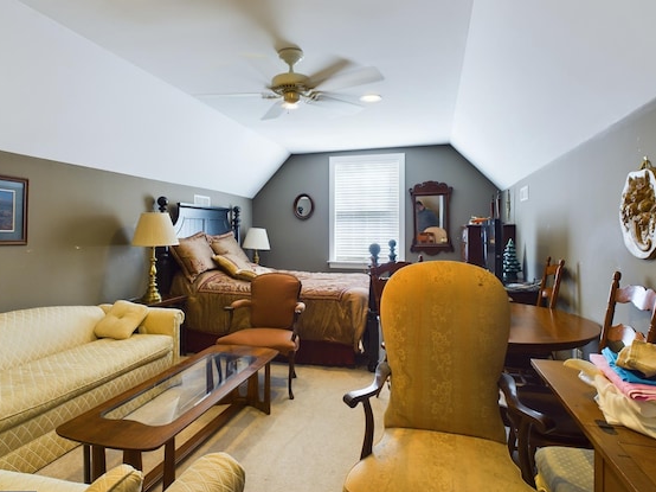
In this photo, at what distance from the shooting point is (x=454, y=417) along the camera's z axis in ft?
5.27

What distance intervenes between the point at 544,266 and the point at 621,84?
6.50ft

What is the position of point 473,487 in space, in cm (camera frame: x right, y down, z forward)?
(48, 79, 122)

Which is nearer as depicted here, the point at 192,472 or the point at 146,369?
the point at 192,472

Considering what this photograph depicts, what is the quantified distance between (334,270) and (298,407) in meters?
3.56

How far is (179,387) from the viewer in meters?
2.32

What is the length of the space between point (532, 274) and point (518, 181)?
1.22m

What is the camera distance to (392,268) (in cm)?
356

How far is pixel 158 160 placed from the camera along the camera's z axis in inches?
158

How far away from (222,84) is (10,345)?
8.63 ft

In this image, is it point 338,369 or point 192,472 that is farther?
point 338,369

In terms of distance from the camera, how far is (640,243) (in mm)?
1800

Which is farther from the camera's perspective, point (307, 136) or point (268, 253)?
point (268, 253)

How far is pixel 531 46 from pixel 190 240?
374 centimetres

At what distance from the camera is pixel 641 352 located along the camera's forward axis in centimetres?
110

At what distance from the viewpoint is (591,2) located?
61.3 inches

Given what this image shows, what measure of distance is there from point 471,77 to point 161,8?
2.44 meters

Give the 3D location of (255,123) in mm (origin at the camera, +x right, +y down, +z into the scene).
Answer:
(-947, -1581, 4656)

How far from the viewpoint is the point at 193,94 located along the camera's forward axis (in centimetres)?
361

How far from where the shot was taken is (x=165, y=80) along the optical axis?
10.7 ft

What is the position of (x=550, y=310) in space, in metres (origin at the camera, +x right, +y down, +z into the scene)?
(1.57, 0.45, 2.62)

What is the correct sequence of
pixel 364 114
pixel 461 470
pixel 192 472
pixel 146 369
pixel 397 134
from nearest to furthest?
pixel 192 472 < pixel 461 470 < pixel 146 369 < pixel 364 114 < pixel 397 134

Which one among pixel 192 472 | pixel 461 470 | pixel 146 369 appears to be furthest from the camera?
pixel 146 369
